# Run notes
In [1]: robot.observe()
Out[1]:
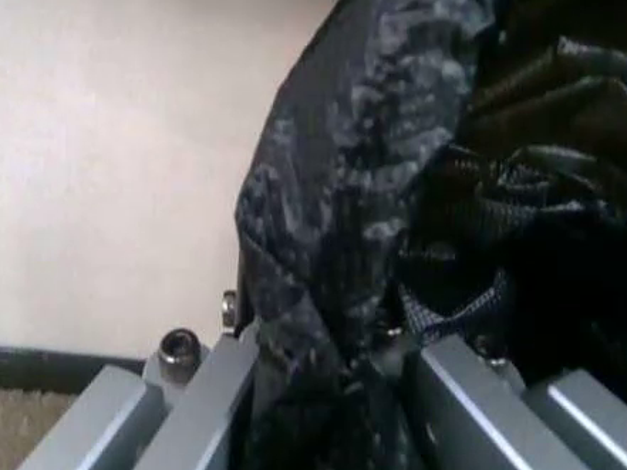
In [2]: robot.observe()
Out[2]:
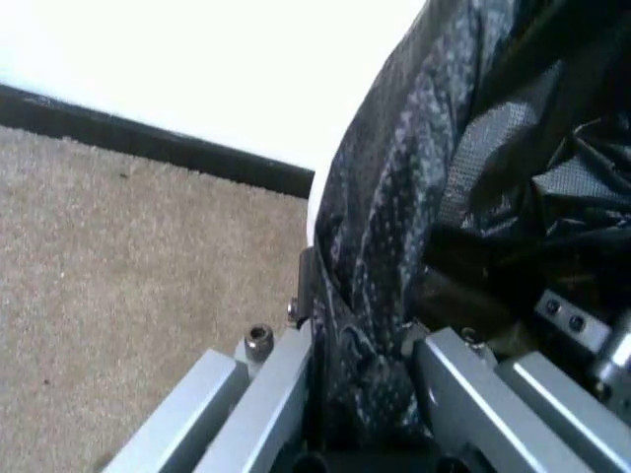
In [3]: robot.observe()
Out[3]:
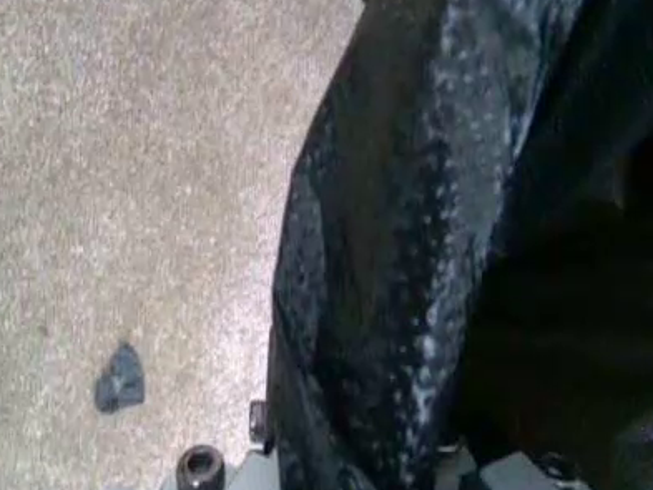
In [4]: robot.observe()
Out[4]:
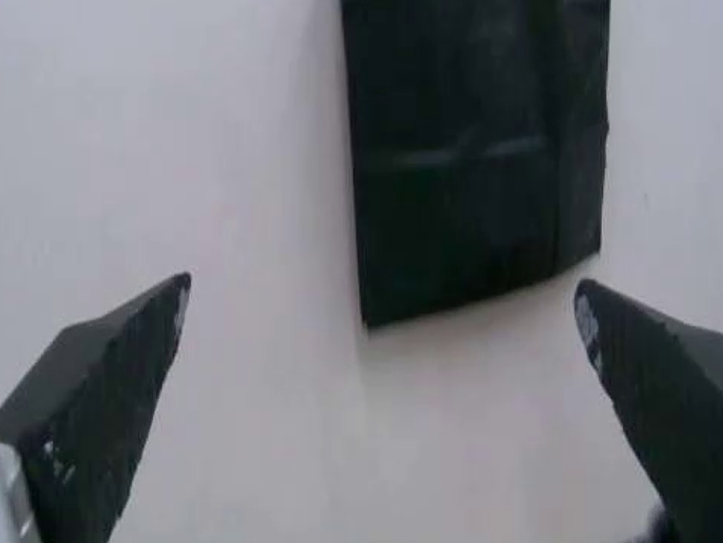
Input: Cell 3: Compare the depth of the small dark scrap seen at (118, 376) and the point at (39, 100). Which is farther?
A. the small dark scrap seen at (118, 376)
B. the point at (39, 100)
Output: A.
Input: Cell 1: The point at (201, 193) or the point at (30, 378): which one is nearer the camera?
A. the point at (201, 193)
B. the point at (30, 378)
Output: A.
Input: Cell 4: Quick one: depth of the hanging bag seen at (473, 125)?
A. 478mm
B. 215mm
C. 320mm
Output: A.
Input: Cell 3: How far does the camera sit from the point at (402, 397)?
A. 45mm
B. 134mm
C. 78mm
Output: C.
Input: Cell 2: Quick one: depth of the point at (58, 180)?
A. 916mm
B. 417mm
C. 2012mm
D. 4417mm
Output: B.
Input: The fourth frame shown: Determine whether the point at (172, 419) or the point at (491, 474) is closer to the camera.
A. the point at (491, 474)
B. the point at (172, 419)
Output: B.
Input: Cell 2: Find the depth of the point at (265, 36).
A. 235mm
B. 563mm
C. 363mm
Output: C.
